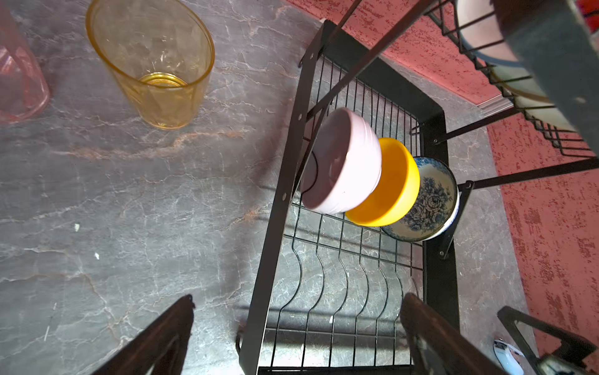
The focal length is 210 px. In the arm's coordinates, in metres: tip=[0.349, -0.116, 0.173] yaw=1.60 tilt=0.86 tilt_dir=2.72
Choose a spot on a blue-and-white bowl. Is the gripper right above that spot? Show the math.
Blue-and-white bowl: at (429, 217)
Where the gripper would land: (229, 275)
Offset right in the picture ≈ 0.267 m
Offset up in the picture ≈ 0.066 m
Picture right, in the arm's axes = (cos(yaw), sin(yaw)) = (cos(1.60), sin(1.60)) = (-0.029, 1.000)
Picture up, in the arm's axes = (-sin(yaw), cos(yaw)) = (-1.000, -0.029)
Move = offset right × picture right + offset up × picture up = 0.267 × (-0.029, 1.000) + 0.066 × (-1.000, -0.029) = (-0.074, 0.265) m
New position = tip + move = (0.349, -0.116) + (-0.074, 0.265) = (0.275, 0.149) m
Length of the move = √((-0.074)² + 0.265²) = 0.275 m
Lined up (within 0.02 m)? 0.275 ≥ 0.02, so no
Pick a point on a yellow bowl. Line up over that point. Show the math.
Yellow bowl: at (387, 205)
Where the gripper would land: (229, 275)
Offset right in the picture ≈ 0.150 m
Offset up in the picture ≈ 0.070 m
Picture right, in the arm's axes = (cos(yaw), sin(yaw)) = (cos(1.60), sin(1.60)) = (-0.029, 1.000)
Picture up, in the arm's axes = (-sin(yaw), cos(yaw)) = (-1.000, -0.029)
Move = offset right × picture right + offset up × picture up = 0.150 × (-0.029, 1.000) + 0.070 × (-1.000, -0.029) = (-0.074, 0.148) m
New position = tip + move = (0.349, -0.116) + (-0.074, 0.148) = (0.275, 0.032) m
Length of the move = √((-0.074)² + 0.148²) = 0.165 m
Lined up already (within 0.02 m)? 0.165 ≥ 0.02, so no
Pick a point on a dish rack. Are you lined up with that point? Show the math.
Dish rack: at (335, 277)
Where the gripper would land: (229, 275)
Offset right in the picture ≈ 0.145 m
Offset up in the picture ≈ -0.009 m
Picture right, in the arm's axes = (cos(yaw), sin(yaw)) = (cos(1.60), sin(1.60)) = (-0.029, 1.000)
Picture up, in the arm's axes = (-sin(yaw), cos(yaw)) = (-1.000, -0.029)
Move = offset right × picture right + offset up × picture up = 0.145 × (-0.029, 1.000) + (-0.009) × (-1.000, -0.029) = (0.005, 0.145) m
New position = tip + move = (0.349, -0.116) + (0.005, 0.145) = (0.354, 0.029) m
Length of the move = √(0.005² + 0.145²) = 0.145 m
Lined up (within 0.02 m)? 0.145 ≥ 0.02, so no
